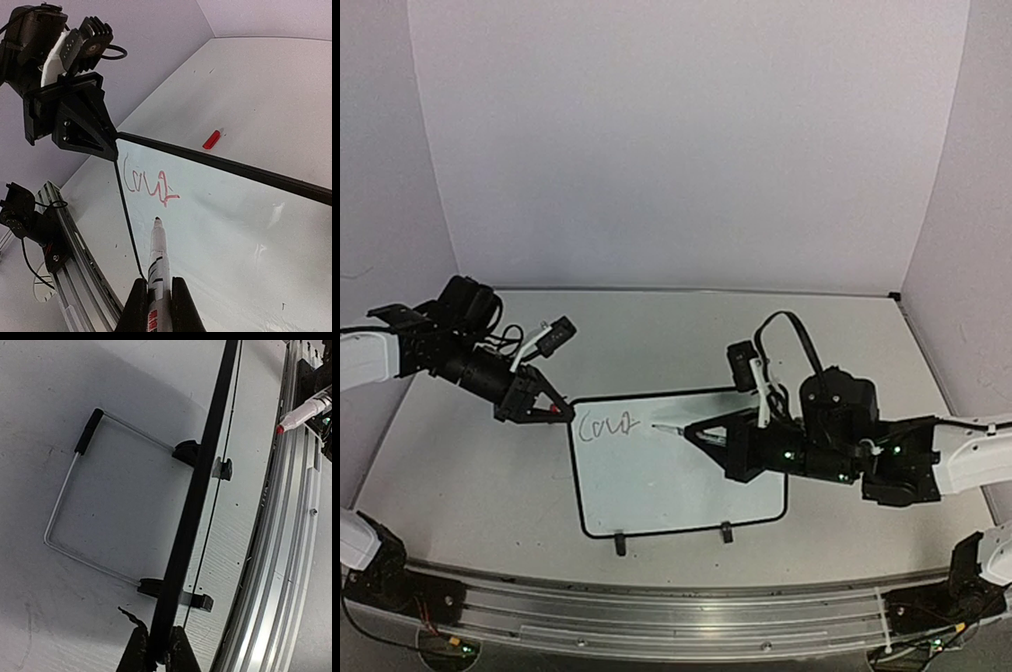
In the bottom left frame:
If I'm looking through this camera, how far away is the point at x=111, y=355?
It's about 0.346 metres away.
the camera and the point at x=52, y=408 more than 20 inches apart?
no
